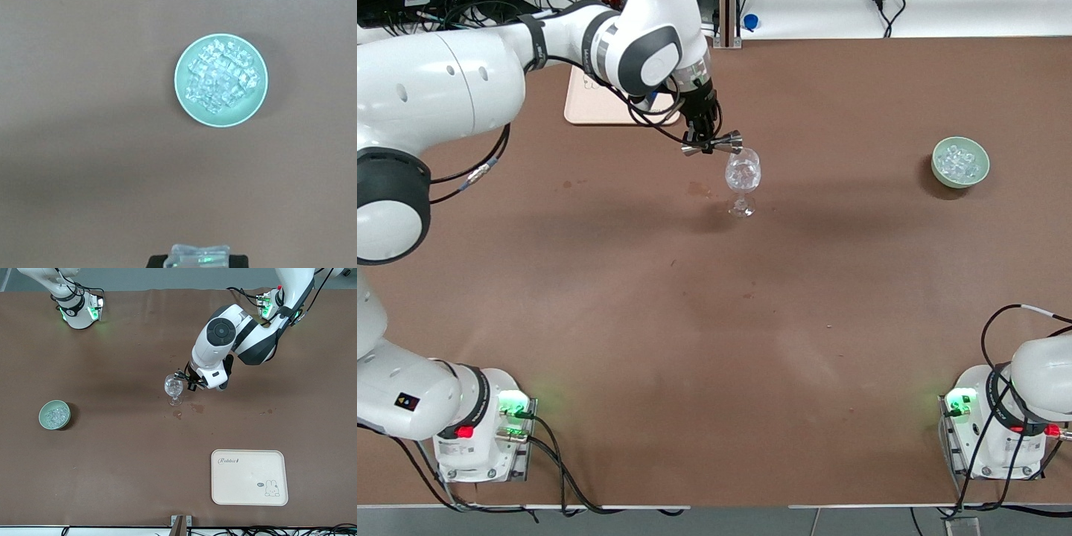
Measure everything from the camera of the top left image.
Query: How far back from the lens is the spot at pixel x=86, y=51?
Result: 63 centimeters
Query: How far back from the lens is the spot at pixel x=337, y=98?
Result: 59 centimeters
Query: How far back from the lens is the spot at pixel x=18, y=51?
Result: 64 centimeters
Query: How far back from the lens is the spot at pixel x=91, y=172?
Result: 68 centimeters
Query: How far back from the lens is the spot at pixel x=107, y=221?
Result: 70 centimeters
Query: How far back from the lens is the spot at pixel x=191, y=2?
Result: 59 centimeters
